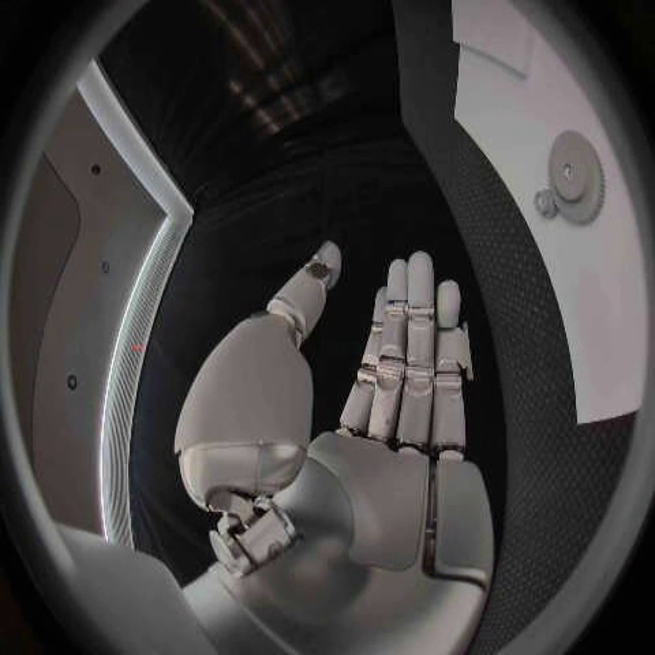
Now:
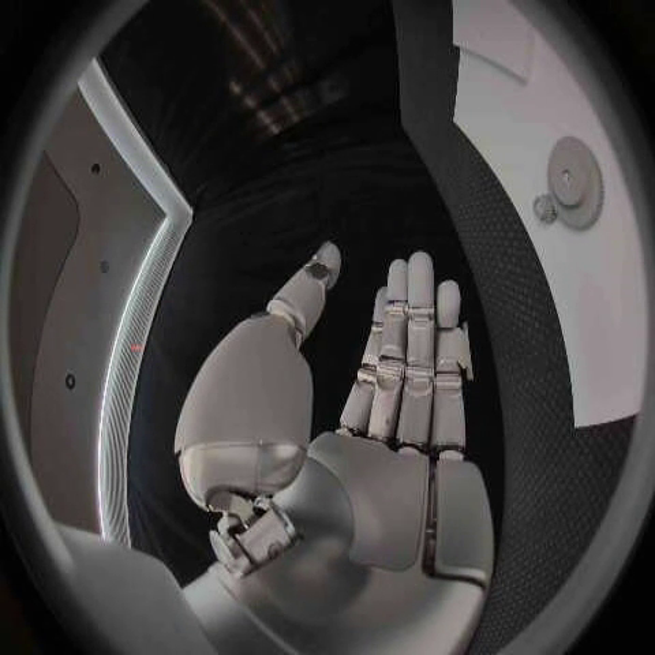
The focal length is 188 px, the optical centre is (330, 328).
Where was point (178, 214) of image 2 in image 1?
[178, 214]
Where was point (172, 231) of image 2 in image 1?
[173, 231]
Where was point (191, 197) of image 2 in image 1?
[191, 196]
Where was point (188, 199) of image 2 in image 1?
[189, 199]
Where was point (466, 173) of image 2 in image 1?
[466, 170]
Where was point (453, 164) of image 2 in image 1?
[454, 160]
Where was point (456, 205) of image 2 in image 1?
[457, 202]
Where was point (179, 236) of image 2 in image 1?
[180, 236]
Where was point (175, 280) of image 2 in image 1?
[176, 280]
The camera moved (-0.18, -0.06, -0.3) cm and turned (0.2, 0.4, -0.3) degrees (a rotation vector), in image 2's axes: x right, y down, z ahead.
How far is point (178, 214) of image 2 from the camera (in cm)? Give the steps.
Match in image 1: (178, 214)
Lens distortion: too large to triangulate
Depth by eye ≈ 122.6 cm
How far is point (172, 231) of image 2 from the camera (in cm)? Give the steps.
Match in image 1: (173, 231)
Lens distortion: too large to triangulate
Depth by eye ≈ 118.6 cm
